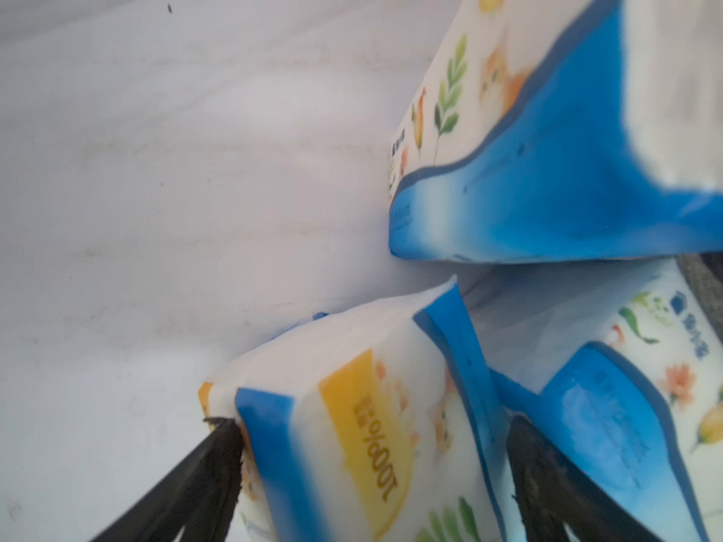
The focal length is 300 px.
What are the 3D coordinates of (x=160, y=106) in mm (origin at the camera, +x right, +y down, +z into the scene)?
(-96, -74, 150)

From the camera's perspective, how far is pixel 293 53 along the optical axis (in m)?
0.16

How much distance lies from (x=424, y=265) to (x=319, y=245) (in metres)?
0.06

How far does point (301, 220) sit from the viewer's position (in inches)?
6.25

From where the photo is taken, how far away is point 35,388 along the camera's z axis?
14.3cm

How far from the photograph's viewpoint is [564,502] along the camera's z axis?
0.07 m

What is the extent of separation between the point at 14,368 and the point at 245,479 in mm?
130

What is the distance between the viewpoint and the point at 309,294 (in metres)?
0.16

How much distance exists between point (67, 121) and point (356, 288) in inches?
5.96

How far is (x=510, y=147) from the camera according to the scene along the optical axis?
6.0 cm

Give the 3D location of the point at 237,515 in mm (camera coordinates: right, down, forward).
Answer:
(-60, 111, 153)

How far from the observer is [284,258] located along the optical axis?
0.517ft

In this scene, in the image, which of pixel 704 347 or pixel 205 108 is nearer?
pixel 704 347

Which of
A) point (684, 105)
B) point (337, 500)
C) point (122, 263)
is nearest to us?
point (684, 105)

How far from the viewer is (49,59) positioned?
0.14 m

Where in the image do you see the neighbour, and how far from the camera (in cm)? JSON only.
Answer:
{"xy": [627, 446], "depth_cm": 8.0}

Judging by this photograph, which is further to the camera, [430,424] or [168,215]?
[168,215]
